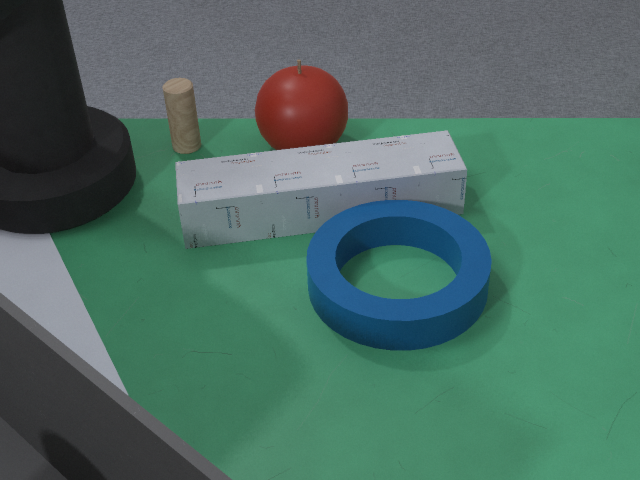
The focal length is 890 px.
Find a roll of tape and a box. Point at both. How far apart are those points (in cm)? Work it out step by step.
Roll of tape: at (398, 315), depth ≈ 49.6 cm
Box: at (312, 186), depth ≈ 56.8 cm
Offset in the image plane ≈ 9.0 cm
Depth offset = 56.8 − 49.6 = 7.2 cm
Straight-line distance = √(offset in the image plane² + depth offset²) = √(9.0² + 7.2²) = 11.5 cm
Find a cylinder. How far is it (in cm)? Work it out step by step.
Position in the image: (182, 115)
Edge pixels: (176, 78), (187, 153)
Size in the image = √((187 − 176)² + (153 − 78)²) = 76 px
True size ≈ 5.7 cm
Depth = focal length × true size ÷ size in the image = 890 × 5.7 ÷ 76 = 66.8 cm
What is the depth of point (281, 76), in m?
0.631
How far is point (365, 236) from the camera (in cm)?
56.9
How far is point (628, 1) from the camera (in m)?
2.450
